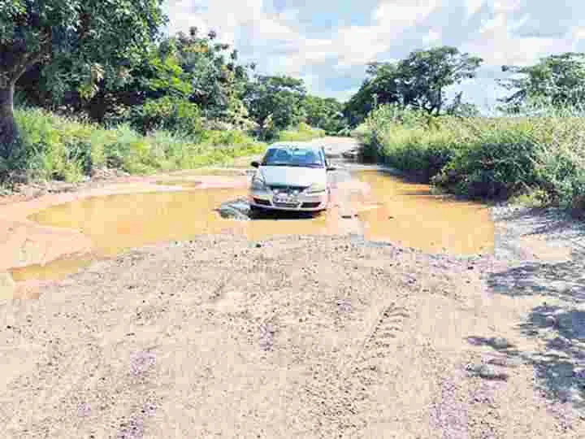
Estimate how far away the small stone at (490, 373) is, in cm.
400.0
